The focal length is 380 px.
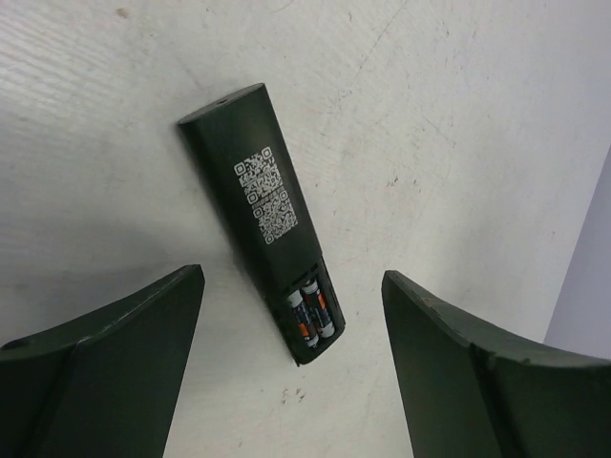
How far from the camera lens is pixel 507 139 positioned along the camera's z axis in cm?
36.0

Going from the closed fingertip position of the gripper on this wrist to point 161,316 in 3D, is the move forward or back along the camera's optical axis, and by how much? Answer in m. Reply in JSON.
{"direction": "back", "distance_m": 0.039}

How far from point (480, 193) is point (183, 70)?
0.295 metres

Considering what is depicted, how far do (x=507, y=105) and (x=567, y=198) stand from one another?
0.324 metres

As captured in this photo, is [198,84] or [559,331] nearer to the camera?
[198,84]

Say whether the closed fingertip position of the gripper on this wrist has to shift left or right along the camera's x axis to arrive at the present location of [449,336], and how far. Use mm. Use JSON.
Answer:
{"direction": "right", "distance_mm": 37}

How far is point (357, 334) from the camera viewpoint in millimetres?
263

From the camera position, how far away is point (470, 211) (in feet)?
1.116

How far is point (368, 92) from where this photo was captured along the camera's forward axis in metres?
0.210

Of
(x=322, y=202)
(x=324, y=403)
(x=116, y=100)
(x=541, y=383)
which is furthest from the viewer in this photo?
(x=324, y=403)

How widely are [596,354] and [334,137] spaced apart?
73.3 cm

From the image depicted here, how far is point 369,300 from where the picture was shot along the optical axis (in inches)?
10.34

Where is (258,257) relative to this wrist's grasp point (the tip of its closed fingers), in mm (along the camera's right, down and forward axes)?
(-15, -6, 19)

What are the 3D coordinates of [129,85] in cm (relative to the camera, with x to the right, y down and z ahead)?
(-6.0, -5.1, 12.8)

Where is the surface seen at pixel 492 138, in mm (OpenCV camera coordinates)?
(170, -85, 336)

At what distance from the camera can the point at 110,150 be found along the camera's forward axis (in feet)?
0.423

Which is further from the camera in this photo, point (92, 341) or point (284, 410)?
point (284, 410)

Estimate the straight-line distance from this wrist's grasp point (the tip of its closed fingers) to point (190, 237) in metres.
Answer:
0.046

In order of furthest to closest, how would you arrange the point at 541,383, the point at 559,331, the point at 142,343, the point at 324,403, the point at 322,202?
the point at 559,331
the point at 324,403
the point at 322,202
the point at 142,343
the point at 541,383

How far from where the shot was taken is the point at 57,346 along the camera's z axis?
0.071 m

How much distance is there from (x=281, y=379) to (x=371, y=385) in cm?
10.7

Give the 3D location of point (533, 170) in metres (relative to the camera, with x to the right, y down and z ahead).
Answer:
(0.266, -0.073, 0.430)

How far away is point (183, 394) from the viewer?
0.175m

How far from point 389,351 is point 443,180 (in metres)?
0.142

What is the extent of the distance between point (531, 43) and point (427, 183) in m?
0.195

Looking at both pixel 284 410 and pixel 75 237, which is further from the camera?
pixel 284 410

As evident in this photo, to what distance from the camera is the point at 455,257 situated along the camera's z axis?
34.3 centimetres
